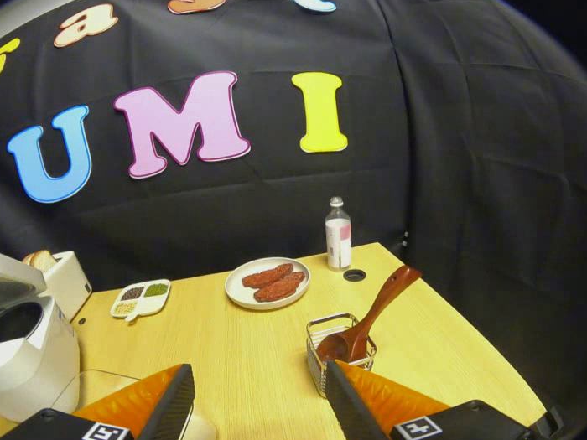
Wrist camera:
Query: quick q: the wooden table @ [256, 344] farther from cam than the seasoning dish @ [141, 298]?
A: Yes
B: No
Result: B
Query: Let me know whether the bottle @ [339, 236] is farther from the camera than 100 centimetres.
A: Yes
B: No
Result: B
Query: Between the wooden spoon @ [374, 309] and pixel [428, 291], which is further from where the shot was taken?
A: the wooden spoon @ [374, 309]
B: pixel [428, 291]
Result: B
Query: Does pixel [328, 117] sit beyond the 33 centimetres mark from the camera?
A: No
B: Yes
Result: B
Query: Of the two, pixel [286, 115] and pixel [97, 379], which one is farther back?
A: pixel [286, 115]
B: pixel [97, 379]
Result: A
